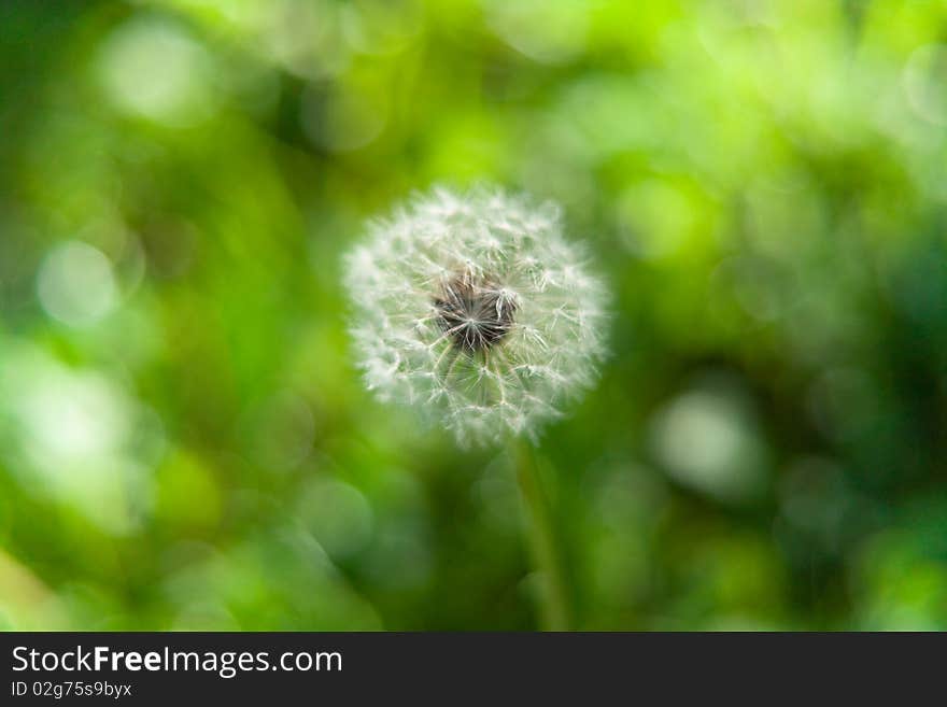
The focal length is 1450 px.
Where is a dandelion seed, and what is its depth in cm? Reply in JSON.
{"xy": [477, 311], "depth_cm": 23.9}
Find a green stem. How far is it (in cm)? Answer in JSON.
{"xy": [543, 540], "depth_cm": 25.0}
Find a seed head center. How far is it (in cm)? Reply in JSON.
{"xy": [474, 313], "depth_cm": 23.9}
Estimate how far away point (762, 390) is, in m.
0.33
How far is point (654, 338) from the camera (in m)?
0.33
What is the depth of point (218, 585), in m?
0.30
